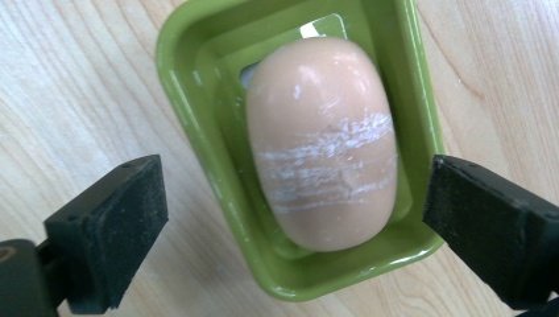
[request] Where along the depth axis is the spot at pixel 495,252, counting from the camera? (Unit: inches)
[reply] about 2.7 in
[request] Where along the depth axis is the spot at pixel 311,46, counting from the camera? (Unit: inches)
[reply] about 4.2 in
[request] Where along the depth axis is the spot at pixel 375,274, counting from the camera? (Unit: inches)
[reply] about 5.1 in
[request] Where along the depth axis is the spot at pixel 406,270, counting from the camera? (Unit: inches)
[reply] about 6.8 in
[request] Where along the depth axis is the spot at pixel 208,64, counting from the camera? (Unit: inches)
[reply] about 4.8 in
